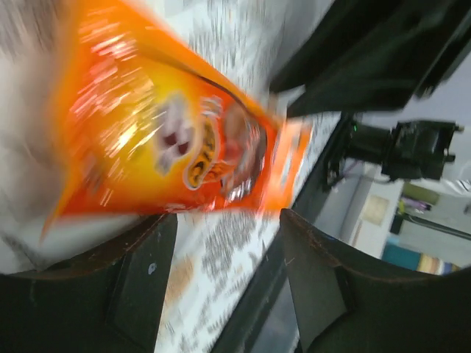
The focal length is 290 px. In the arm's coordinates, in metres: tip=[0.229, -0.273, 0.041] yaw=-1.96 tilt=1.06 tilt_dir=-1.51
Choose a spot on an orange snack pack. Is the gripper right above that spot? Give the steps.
Orange snack pack: at (159, 136)
Where the gripper would land: (186, 198)
Error right in the image ≈ -0.026 m
Error up in the image ≈ 0.047 m
Image right, in the arm's axes = (cos(yaw), sin(yaw)) = (cos(-1.96), sin(-1.96)) = (-0.379, -0.925)
Image up, in the arm's axes = (-sin(yaw), cos(yaw)) = (0.925, -0.379)
Move = error right · image right + error up · image up = -0.026 · (-0.379, -0.925) + 0.047 · (0.925, -0.379) = (0.053, 0.006) m
Goal = tip + move = (0.229, -0.273) + (0.053, 0.006) = (0.282, -0.267) m
Length of the move = √(0.053² + 0.006²) = 0.053 m
Lined up (within 0.02 m)? 0.053 ≥ 0.02, so no
